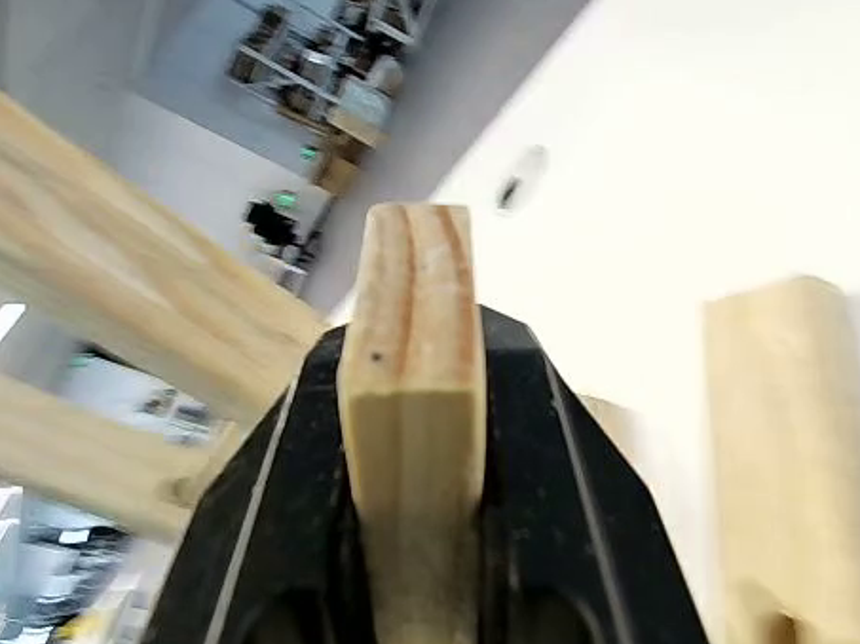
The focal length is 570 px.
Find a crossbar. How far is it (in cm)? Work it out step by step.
Pixel: (416, 304)
Edges: (346, 461), (485, 461)
Apparent span = 485 - 346 = 139 px
Real span ~ 1.4 cm
Distance = focal length * real span / apparent span = 570 * 1.4 / 139 = 5.7 cm
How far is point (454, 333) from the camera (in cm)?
5.9
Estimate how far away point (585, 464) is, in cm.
6.0
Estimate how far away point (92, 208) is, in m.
0.145
